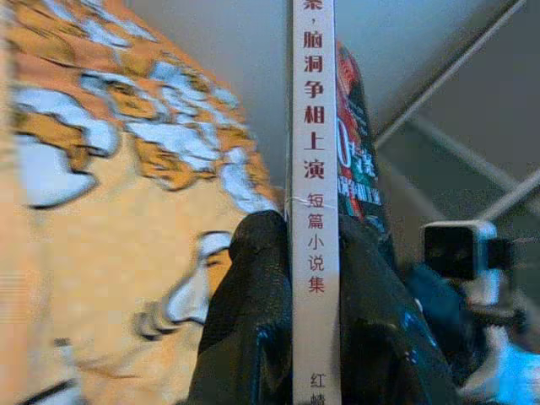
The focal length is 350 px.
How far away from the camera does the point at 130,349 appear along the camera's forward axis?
315 millimetres

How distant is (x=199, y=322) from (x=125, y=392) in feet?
0.329

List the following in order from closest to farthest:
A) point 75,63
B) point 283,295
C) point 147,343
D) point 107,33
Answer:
point 283,295 → point 147,343 → point 75,63 → point 107,33

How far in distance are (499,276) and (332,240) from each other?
0.232 meters

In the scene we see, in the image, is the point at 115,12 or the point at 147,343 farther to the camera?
the point at 115,12

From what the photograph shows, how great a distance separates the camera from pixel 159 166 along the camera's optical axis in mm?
543

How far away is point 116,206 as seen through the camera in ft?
1.359

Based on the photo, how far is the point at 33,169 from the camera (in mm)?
367

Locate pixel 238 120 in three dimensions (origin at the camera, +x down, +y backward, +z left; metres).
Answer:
(-0.262, -1.063, 0.107)

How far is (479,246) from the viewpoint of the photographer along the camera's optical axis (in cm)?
24.3

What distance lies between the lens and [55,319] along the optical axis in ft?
0.905

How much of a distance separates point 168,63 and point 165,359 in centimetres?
83.0

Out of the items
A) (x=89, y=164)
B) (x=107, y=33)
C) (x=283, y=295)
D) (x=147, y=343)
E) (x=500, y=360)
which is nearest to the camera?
(x=283, y=295)

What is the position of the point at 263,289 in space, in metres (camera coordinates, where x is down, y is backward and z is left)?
(0.016, -0.065, 0.002)

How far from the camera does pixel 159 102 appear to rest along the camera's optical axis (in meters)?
0.742

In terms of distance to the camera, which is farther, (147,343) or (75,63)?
(75,63)

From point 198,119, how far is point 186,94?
12.7 centimetres

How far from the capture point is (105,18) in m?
0.936

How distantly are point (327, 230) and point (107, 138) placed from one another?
0.503 m

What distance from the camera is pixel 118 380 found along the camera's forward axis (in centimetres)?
29.4

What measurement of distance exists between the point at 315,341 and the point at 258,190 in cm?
71.2

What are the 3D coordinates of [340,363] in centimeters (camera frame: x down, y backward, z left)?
(3.0, -6.5, -1.3)
